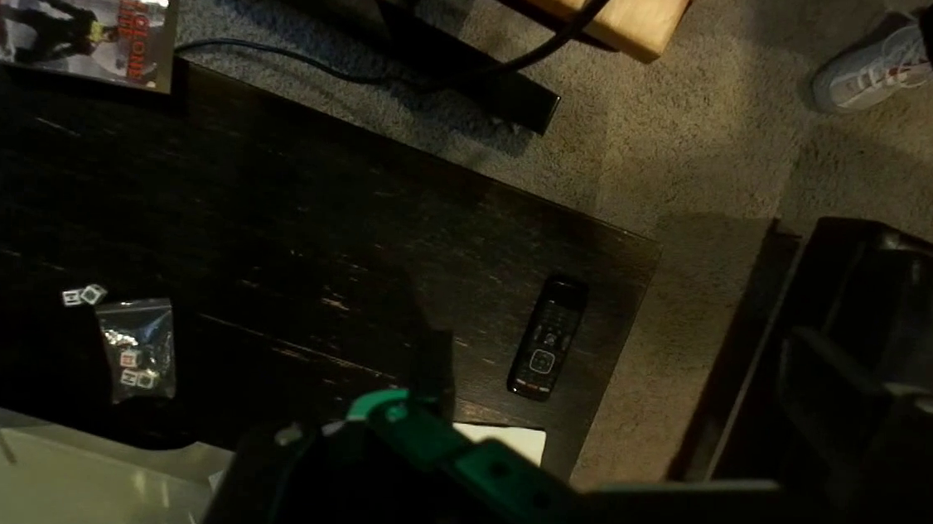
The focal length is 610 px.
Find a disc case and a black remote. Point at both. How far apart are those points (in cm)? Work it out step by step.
Disc case: pixel (79, 34), depth ≈ 62.7 cm
Black remote: pixel (549, 338), depth ≈ 75.1 cm
Offset in the image plane ≈ 59.2 cm
Depth offset = 75.1 − 62.7 = 12.4 cm
Total distance = √(offset in the image plane² + depth offset²) = √(59.2² + 12.4²) = 60.5 cm
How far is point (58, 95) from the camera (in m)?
0.665
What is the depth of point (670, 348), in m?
1.175
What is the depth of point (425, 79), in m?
1.077
